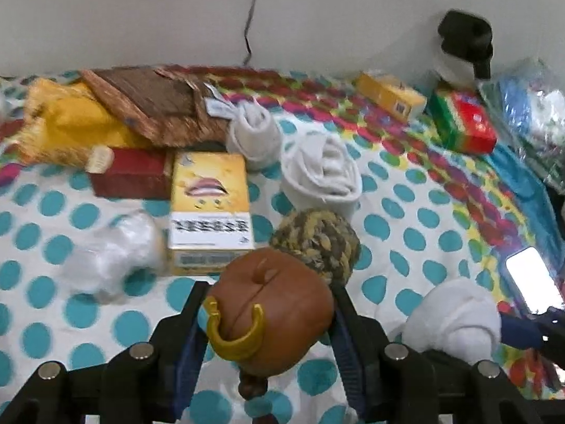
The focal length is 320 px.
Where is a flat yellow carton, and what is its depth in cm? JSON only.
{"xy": [211, 216], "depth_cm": 20.0}
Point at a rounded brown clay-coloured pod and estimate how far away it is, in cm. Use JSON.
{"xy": [274, 308], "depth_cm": 8.6}
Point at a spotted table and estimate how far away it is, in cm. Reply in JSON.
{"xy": [425, 230], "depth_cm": 26.4}
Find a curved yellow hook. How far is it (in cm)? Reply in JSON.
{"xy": [239, 349], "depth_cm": 8.1}
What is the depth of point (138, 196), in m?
0.232
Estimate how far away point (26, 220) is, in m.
0.200
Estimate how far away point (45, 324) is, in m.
0.157
